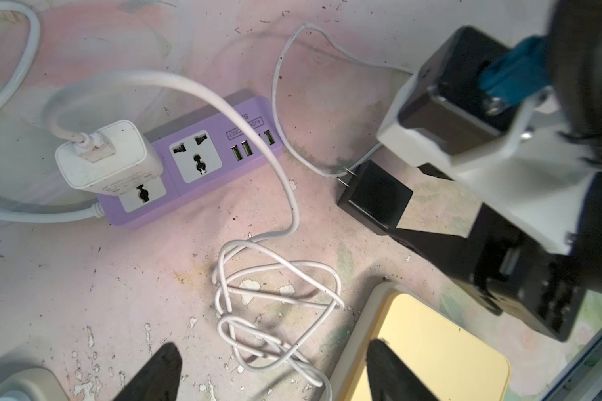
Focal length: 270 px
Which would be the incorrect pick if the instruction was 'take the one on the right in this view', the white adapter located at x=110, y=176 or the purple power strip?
the white adapter

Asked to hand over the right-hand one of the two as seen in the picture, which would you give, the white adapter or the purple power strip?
the purple power strip

